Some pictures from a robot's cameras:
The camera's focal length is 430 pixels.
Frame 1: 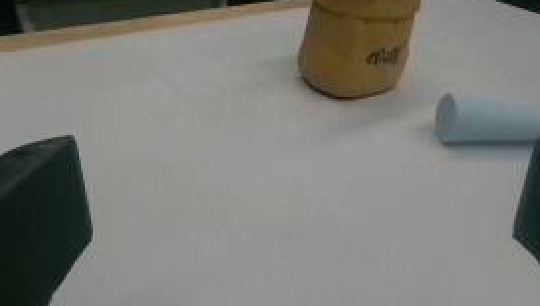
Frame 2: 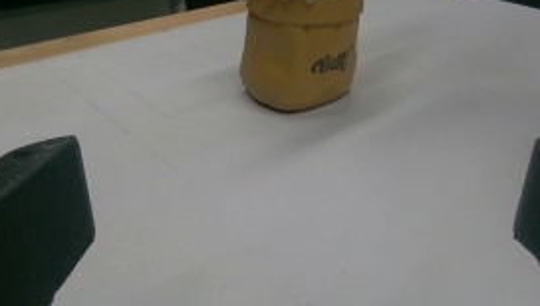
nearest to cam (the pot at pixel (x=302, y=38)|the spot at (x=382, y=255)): The spot at (x=382, y=255).
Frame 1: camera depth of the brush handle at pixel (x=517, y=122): 26.9 cm.
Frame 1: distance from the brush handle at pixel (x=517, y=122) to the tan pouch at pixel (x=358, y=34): 11.7 cm.
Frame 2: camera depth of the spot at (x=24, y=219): 6.8 cm.
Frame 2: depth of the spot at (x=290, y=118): 29.5 cm.
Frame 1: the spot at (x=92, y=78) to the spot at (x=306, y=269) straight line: 23.0 cm.
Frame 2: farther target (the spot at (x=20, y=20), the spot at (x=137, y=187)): The spot at (x=20, y=20).
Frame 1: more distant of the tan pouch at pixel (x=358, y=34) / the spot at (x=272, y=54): The spot at (x=272, y=54).
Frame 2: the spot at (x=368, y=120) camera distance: 29.5 cm.
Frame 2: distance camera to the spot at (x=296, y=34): 27.1 cm.
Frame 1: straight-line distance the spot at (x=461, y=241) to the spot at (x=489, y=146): 10.5 cm.
